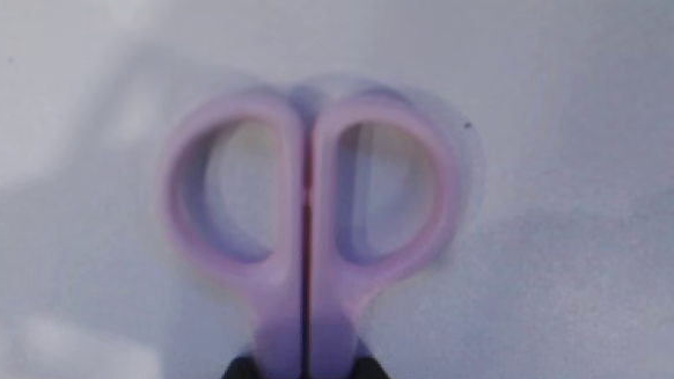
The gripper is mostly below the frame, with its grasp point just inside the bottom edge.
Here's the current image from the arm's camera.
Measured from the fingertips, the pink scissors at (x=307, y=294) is 2.4 centimeters away.
